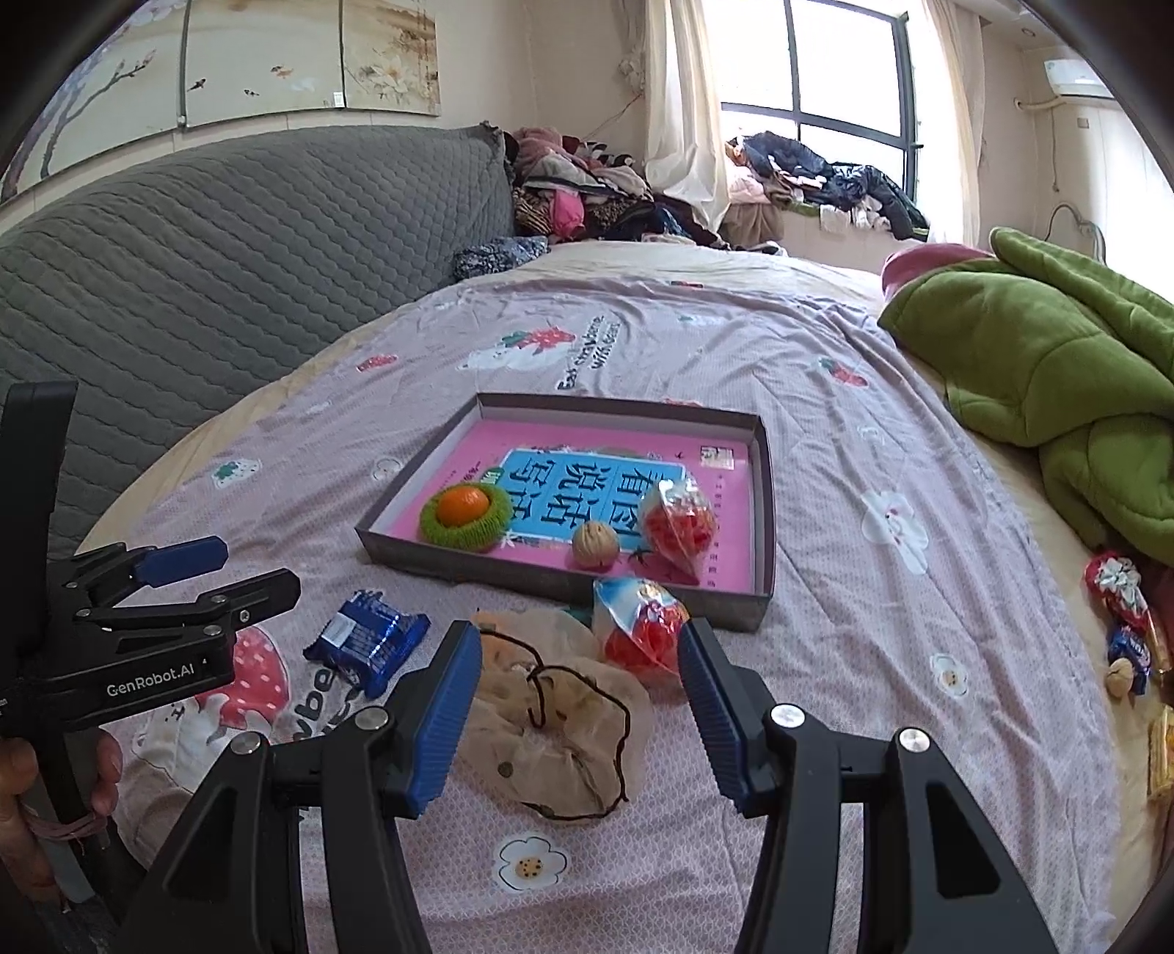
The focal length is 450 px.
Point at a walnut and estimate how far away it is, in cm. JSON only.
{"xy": [594, 543], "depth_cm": 29.5}
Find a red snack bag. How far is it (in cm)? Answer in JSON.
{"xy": [679, 517], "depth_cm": 27.4}
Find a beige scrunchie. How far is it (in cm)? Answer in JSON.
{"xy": [564, 698], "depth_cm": 19.5}
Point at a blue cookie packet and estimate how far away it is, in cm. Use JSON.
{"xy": [370, 638], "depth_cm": 24.7}
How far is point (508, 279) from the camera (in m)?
1.08
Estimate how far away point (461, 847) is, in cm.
16.7
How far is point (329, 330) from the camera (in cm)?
83.9
